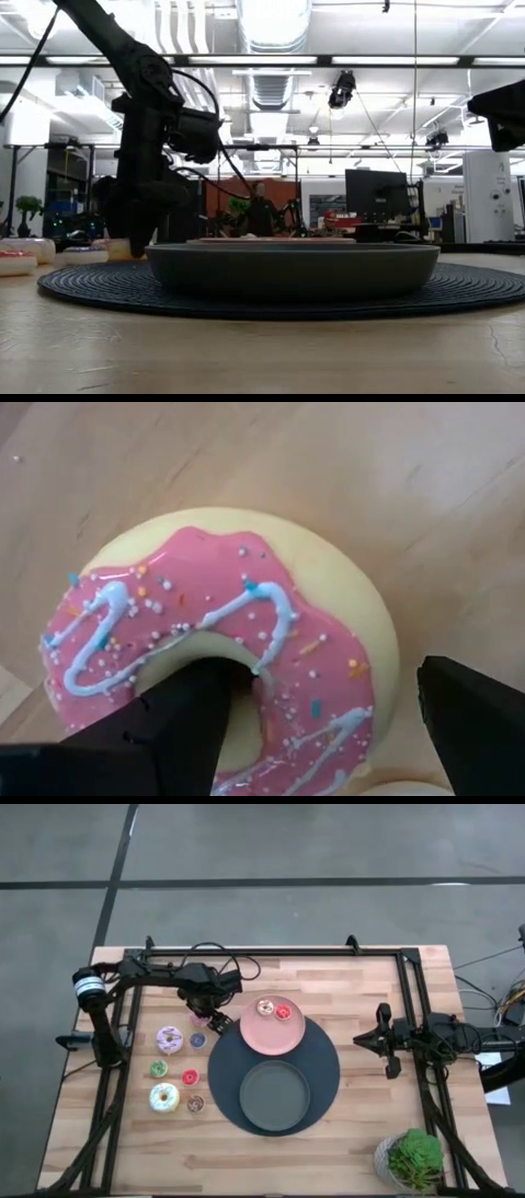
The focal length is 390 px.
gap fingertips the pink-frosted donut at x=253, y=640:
4.0 cm.
